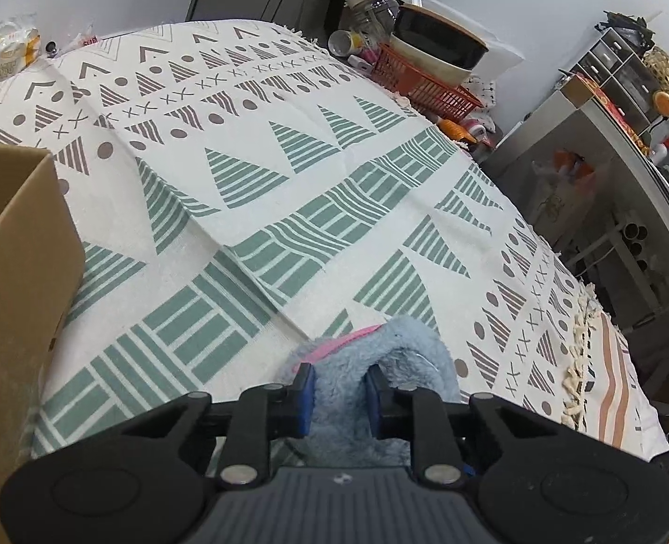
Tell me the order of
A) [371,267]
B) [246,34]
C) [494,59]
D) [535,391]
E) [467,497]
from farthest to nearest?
[494,59], [246,34], [535,391], [371,267], [467,497]

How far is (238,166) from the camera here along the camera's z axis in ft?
0.926

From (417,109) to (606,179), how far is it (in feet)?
1.634

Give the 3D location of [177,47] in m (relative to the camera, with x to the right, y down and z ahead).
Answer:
(-0.202, -0.290, 0.345)

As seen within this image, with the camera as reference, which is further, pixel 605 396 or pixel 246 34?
pixel 246 34

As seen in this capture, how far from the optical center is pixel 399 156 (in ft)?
1.296

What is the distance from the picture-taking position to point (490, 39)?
53.6 cm

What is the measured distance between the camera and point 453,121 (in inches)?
22.23

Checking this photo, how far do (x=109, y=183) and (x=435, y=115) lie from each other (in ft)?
1.670

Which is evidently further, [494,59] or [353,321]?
[494,59]

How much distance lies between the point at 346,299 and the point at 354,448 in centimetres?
11.8

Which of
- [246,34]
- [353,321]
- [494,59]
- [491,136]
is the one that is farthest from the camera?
[491,136]

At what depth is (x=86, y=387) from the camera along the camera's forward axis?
0.474 ft

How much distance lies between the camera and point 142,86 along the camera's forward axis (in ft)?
0.974

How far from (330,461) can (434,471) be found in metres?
0.091

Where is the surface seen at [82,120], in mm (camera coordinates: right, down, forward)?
(-220, -136, 223)

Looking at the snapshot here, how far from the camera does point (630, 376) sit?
37.6 centimetres

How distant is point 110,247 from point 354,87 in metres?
0.392

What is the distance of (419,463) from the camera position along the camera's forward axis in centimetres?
6.2

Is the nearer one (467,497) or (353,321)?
(467,497)

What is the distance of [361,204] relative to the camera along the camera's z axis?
12.45 inches

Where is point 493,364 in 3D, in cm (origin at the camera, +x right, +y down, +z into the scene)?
(14.2, 8.1, 27.9)

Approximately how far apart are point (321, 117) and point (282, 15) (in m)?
0.957
